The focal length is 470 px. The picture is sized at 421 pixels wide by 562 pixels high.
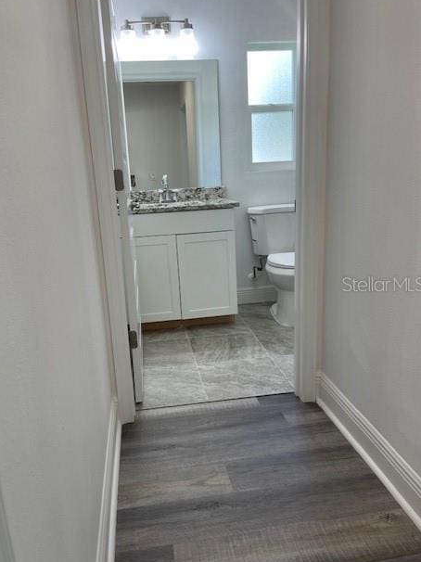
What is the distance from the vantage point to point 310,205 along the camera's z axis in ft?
6.66

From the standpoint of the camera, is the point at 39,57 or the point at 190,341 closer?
the point at 39,57

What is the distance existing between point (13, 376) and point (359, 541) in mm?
1256

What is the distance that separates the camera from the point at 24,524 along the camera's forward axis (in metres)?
0.59

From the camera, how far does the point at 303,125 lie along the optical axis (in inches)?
77.6

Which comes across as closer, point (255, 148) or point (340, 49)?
point (340, 49)

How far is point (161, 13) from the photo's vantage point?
10.5 feet

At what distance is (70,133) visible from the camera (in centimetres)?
136

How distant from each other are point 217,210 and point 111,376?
1.40 m

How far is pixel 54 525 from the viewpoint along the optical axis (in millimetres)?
757

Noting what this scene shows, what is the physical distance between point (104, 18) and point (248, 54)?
1.75 metres

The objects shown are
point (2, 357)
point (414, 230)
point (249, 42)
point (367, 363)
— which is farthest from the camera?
point (249, 42)

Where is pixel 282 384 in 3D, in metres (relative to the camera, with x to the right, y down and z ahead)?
(0.37, 0.53, 2.41)

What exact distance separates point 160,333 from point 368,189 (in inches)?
76.2

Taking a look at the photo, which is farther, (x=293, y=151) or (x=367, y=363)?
(x=293, y=151)

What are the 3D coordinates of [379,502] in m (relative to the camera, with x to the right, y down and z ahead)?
(0.56, 0.73, 1.56)

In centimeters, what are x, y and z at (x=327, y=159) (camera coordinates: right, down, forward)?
(49, -51, 197)

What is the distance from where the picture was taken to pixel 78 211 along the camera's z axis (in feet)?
4.60

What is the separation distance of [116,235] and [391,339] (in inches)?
44.1

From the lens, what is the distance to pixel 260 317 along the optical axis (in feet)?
11.4

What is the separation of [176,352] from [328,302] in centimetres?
114

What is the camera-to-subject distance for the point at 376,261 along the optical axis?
1.62 metres

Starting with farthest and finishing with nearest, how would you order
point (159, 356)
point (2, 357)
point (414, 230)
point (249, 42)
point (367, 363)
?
point (249, 42) → point (159, 356) → point (367, 363) → point (414, 230) → point (2, 357)
